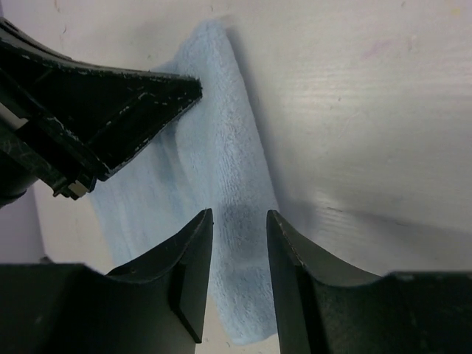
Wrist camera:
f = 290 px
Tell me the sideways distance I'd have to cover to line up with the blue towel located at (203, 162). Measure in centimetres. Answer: left 2.4 centimetres
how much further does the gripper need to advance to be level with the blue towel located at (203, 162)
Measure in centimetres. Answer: around 5.1 centimetres
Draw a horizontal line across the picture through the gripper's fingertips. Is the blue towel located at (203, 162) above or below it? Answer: above
